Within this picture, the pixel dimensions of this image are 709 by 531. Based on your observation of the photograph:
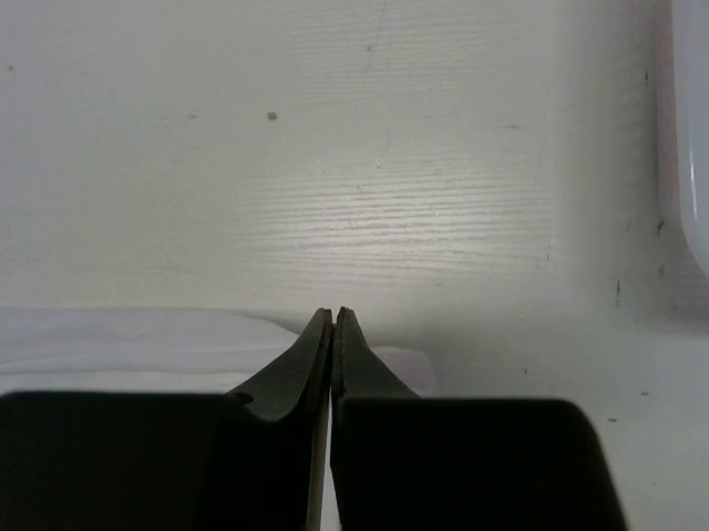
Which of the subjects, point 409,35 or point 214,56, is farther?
point 214,56

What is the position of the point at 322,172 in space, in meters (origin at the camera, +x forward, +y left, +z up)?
(0.267, 0.020, 0.062)

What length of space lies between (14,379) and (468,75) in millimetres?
368

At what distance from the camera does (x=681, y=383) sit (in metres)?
0.229

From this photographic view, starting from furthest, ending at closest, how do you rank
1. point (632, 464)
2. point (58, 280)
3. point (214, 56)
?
point (58, 280)
point (214, 56)
point (632, 464)

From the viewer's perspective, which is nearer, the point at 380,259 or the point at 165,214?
the point at 380,259

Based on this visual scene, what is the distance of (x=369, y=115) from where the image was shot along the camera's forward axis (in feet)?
0.858

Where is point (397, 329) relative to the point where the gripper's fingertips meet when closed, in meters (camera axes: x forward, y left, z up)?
(0.108, -0.031, -0.017)

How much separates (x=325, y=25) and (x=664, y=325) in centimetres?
26.1

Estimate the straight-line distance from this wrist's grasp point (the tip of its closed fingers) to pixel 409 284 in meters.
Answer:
0.114

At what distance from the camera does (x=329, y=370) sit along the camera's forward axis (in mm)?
100

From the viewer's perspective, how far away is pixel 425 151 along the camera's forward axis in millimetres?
255

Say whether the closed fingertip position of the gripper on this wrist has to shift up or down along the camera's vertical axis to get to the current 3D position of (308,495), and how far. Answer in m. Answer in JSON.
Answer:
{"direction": "down", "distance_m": 0.019}

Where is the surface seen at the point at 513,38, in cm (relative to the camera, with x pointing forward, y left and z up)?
(24.6, -9.1, 13.4)

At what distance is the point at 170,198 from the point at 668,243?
298 millimetres

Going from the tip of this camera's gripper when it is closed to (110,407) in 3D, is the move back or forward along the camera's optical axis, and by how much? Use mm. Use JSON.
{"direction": "back", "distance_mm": 116}

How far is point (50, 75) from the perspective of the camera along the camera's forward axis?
30.4 centimetres

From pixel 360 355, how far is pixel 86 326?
10.70 inches

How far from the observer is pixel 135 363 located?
0.290 m

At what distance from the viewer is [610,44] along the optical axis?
0.236 m

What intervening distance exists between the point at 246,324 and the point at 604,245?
0.215m

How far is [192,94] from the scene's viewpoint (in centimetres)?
28.3

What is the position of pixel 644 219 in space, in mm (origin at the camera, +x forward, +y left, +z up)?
(233, -157, 29)

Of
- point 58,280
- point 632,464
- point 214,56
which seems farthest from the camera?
point 58,280

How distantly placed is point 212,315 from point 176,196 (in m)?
0.082

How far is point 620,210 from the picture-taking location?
23.5 centimetres

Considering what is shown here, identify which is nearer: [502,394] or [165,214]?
[502,394]
